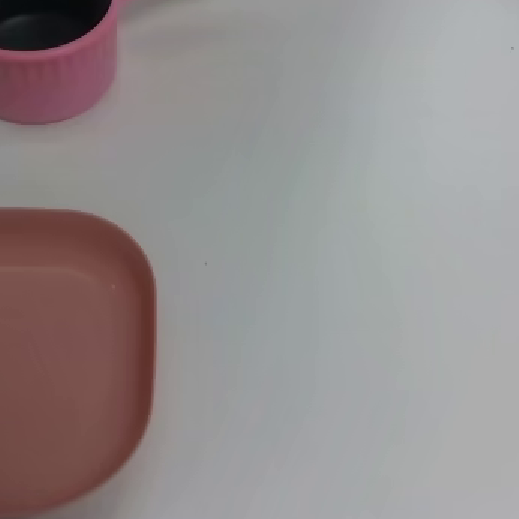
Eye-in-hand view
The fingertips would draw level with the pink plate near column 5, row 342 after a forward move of 239 millimetres.
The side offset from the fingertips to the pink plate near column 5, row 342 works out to 93 millimetres to the left.
